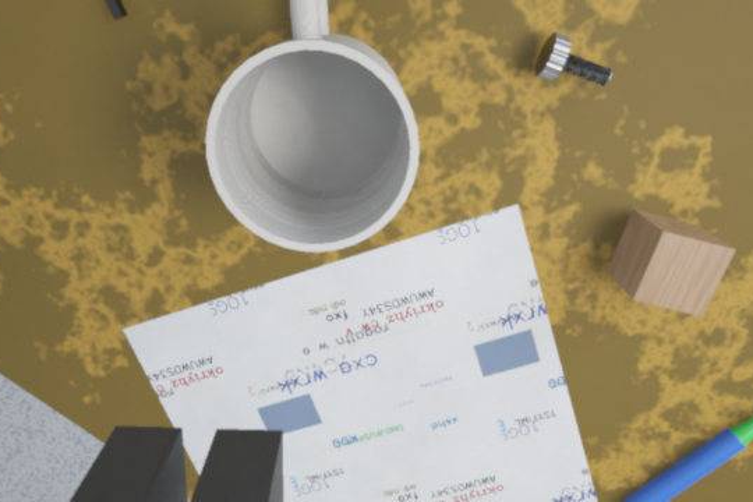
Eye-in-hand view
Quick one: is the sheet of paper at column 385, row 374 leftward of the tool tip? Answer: No
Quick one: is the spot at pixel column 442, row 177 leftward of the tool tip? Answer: No
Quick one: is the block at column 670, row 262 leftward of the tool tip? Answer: No
